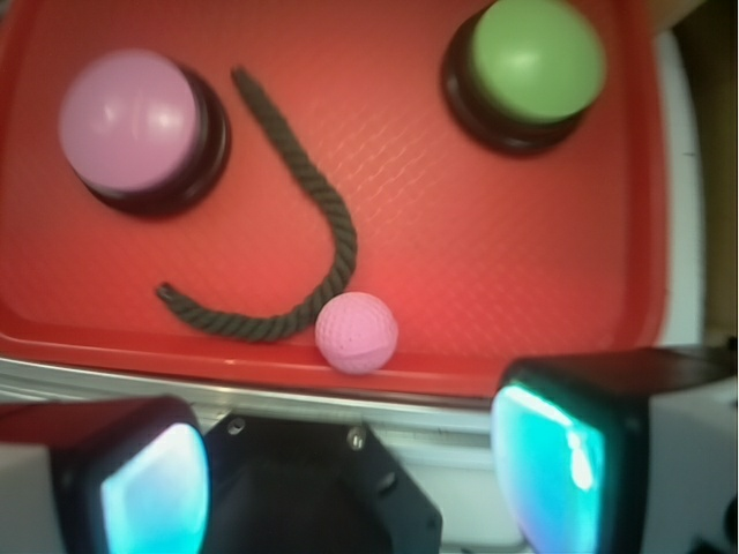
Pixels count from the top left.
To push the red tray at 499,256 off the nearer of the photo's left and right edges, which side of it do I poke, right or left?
left

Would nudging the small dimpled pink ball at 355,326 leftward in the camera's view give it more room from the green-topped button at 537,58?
yes

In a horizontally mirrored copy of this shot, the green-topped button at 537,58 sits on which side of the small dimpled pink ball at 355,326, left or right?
left

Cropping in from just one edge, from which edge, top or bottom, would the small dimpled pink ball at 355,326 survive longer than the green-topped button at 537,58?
top

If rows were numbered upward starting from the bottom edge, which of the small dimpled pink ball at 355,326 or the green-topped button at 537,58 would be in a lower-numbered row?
the small dimpled pink ball

